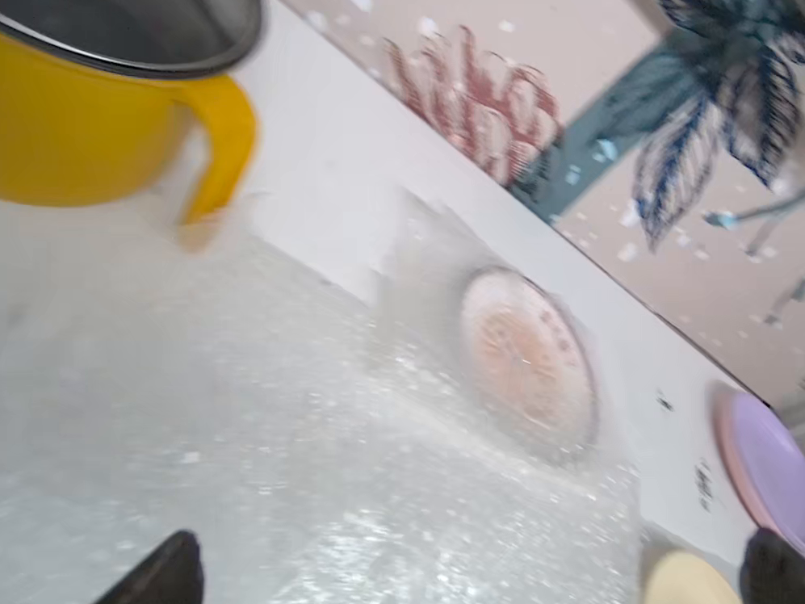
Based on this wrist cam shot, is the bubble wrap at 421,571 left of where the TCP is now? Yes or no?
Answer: yes
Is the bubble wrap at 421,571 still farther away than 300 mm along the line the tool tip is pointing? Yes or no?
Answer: no
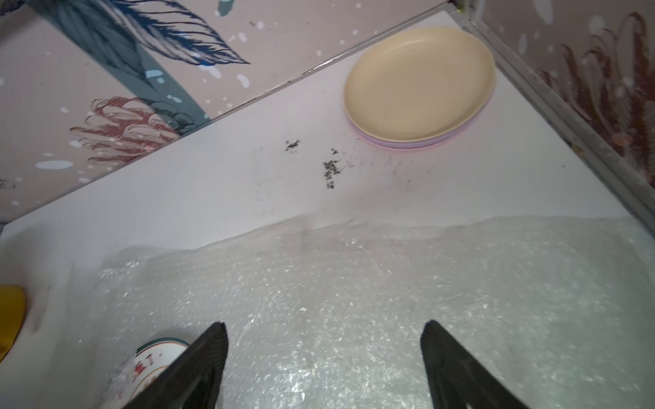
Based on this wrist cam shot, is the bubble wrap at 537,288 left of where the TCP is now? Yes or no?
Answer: no
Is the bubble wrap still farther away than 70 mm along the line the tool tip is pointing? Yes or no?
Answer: yes
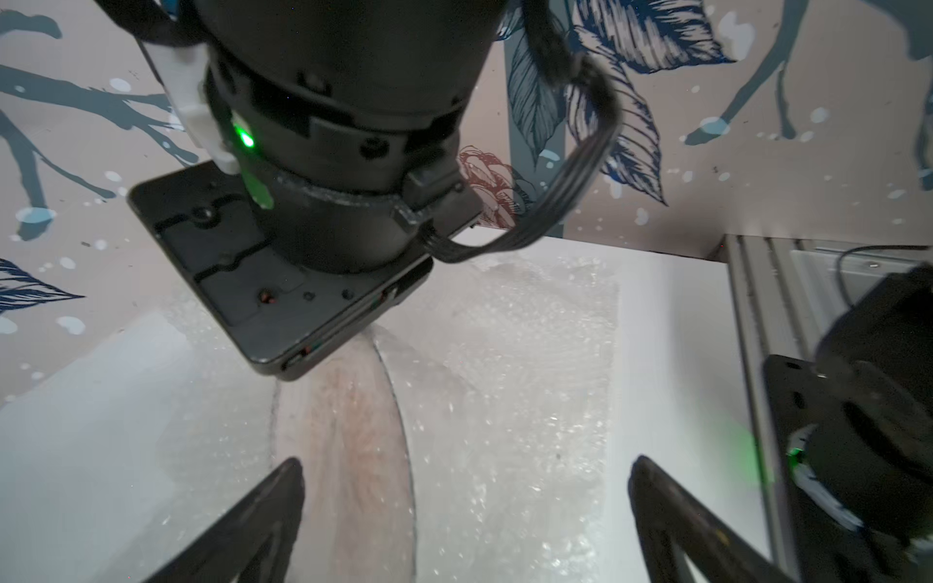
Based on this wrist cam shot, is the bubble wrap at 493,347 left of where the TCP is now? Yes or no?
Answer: no
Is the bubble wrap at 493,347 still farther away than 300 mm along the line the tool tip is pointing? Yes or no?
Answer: no
